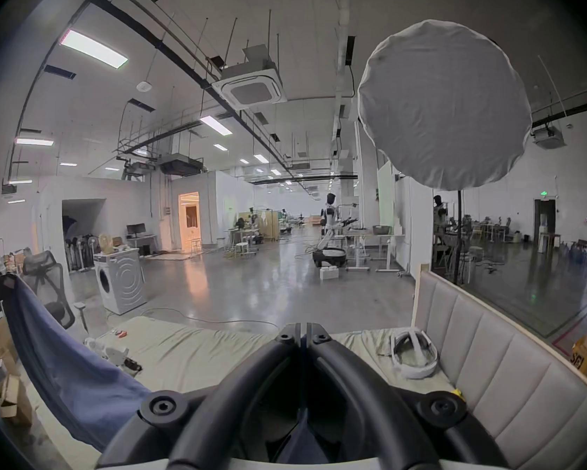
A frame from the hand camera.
* **farther one between the surface at (389, 183) and the surface at (271, 314):** The surface at (389, 183).
* **lens-to-surface at (290, 276) distance:** 3.66 meters.
* **distance camera to the surface at (248, 330):** 1.86 meters.
* **depth difference (the surface at (278, 108) farther than the surface at (407, 122)):** 5.34 meters.
* **camera depth of the surface at (384, 146):** 0.86 meters.
* **3D distance between the surface at (407, 122) and the surface at (389, 183):** 3.14 meters.
